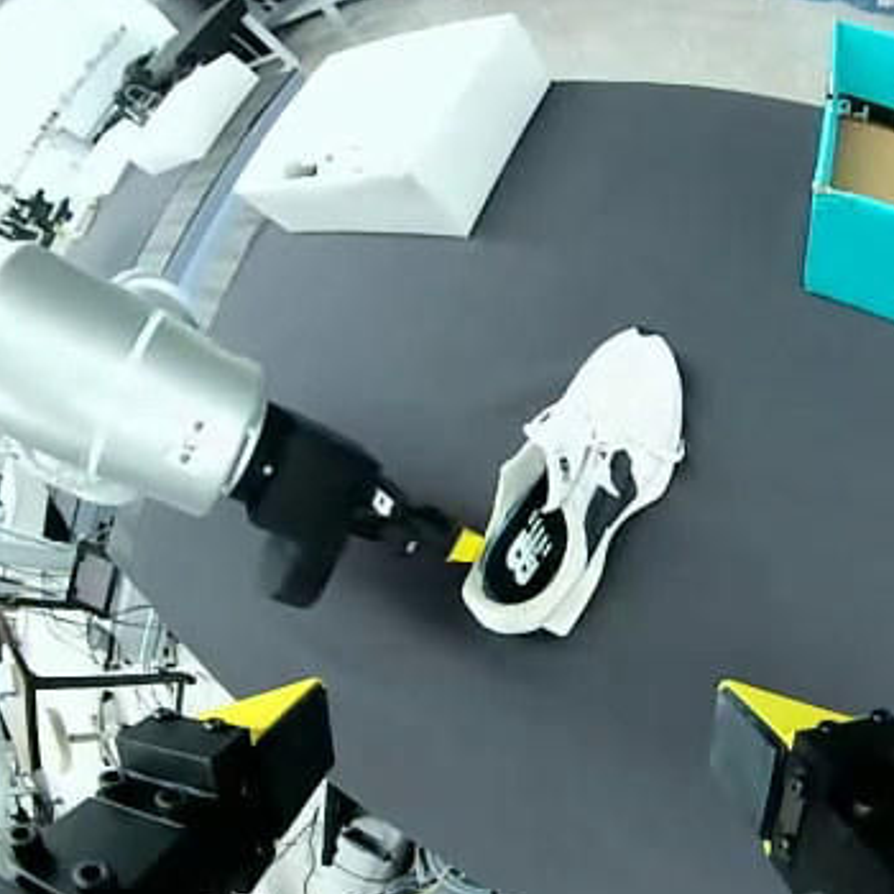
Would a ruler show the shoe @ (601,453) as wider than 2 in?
Yes
